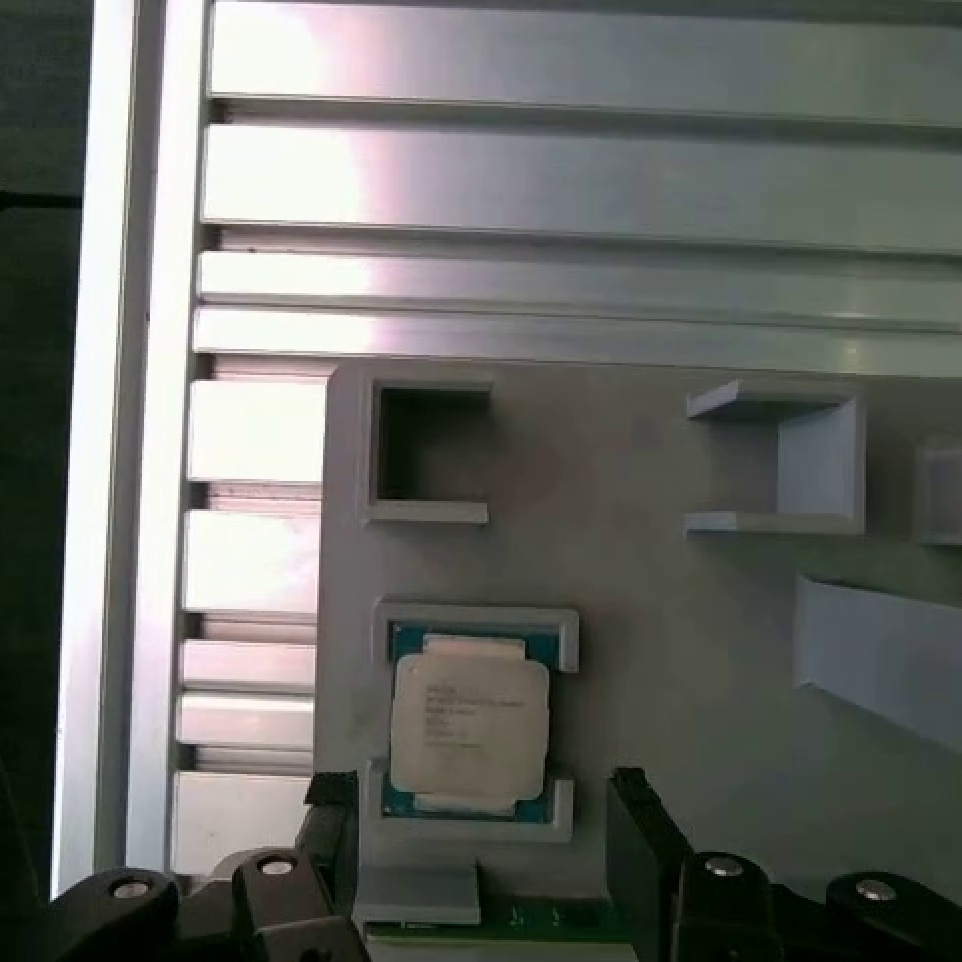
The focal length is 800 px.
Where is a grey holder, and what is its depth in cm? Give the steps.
Position in the image: (814, 419)
Endpoints: (775, 531), (777, 379)
Span in pixels = sqrt((777 - 775)**2 + (531 - 379)**2) = 152 px
Physical span ~ 3.8 cm
Depth = focal length * physical span / span in pixels = 800 * 3.8 / 152 = 20.0 cm
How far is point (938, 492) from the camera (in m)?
0.227
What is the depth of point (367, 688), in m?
0.235
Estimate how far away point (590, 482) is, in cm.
23.6
